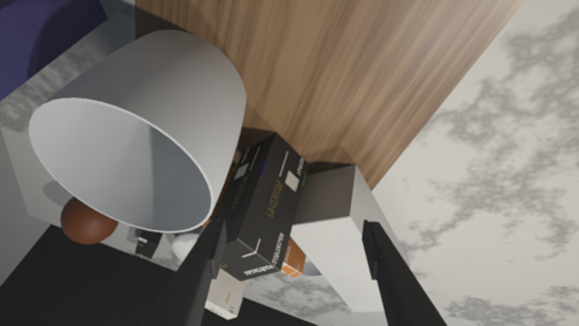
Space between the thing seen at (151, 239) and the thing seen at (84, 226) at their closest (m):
0.03 metres
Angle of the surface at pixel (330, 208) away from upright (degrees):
0 degrees
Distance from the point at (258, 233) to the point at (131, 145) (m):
0.15 metres
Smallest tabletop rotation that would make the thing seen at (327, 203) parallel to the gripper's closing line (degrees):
61 degrees
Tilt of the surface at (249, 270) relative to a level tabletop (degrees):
0 degrees
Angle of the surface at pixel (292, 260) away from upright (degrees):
0 degrees
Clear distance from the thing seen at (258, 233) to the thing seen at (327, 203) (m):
0.01 metres
